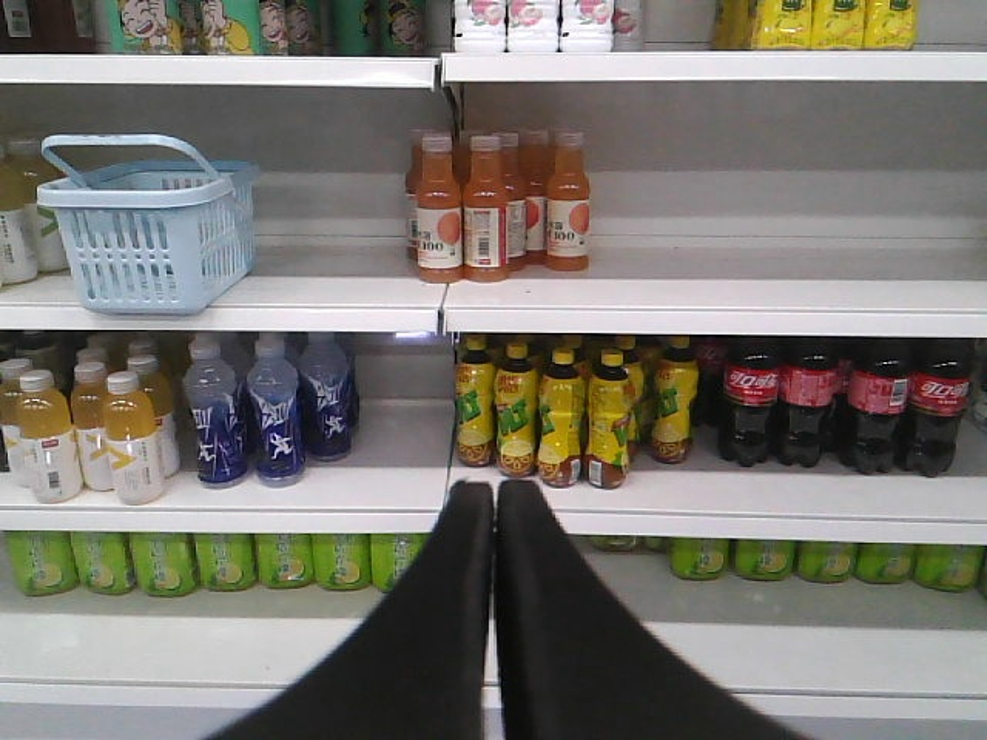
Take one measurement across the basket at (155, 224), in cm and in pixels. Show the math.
Actual size ~ 23.5 cm
Edges: (59, 224), (252, 224)
Size in pixels = 252 - 59 = 193 px
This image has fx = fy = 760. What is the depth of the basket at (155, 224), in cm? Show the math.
Distance from the camera = focal length * actual size / size in pixels = 760 * 23.5 / 193 = 92.5 cm
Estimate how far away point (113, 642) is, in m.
1.214
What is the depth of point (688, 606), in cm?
108.9
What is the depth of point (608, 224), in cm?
112.6
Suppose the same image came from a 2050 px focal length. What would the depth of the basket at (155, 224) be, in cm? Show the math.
Distance from the camera = focal length * actual size / size in pixels = 2050 * 23.5 / 193 = 249.6 cm
